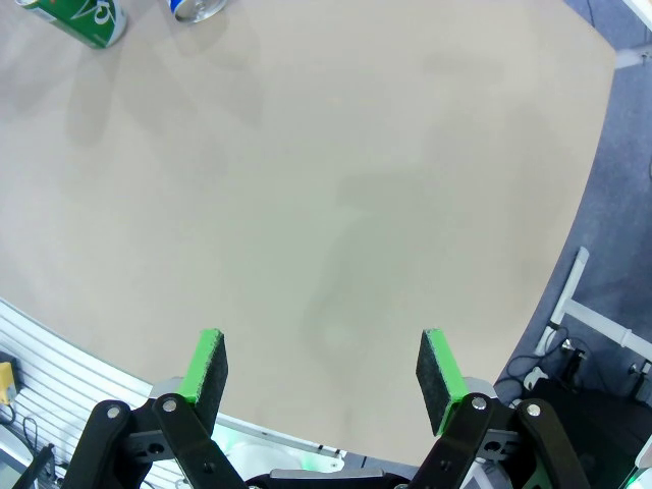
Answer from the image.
The estimated depth of the cans at (x=76, y=18) from the camera is 20.9cm.
From where the picture was taken, point (x=475, y=51) is about 31.5cm away.
Point (x=326, y=318) sits 35.4cm from the camera.
In camera coordinates, point (x=206, y=209) has a depth of 32.7cm.
Taking depth into account, point (x=121, y=267) and the cans at (x=76, y=18) are 24.1cm apart.
